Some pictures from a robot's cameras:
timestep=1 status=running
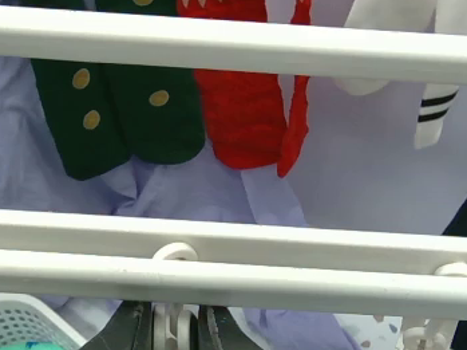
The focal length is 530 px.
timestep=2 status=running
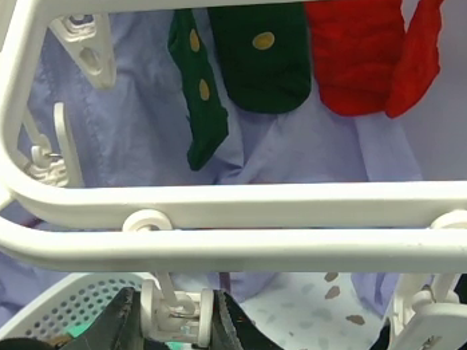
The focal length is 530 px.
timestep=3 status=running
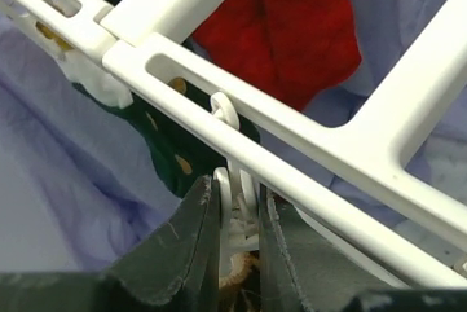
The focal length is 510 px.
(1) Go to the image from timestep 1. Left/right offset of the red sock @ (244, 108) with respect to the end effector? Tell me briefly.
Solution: Maybe 6.1 centimeters right.
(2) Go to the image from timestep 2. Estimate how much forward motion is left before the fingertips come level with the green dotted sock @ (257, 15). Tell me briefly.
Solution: 32.8 centimeters.
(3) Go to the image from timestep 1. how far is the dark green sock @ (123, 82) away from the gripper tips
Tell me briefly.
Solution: About 35.7 centimeters straight-line.
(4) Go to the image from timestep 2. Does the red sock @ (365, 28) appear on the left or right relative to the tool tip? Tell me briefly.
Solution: Confirmed: right.
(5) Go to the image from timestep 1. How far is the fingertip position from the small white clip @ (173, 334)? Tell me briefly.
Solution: Estimated at 2.0 centimeters.
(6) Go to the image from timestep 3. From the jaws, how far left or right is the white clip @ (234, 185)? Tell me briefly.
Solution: About 0.1 centimeters left.
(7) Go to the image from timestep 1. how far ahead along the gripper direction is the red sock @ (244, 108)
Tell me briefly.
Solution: About 32.9 centimeters along the axis.
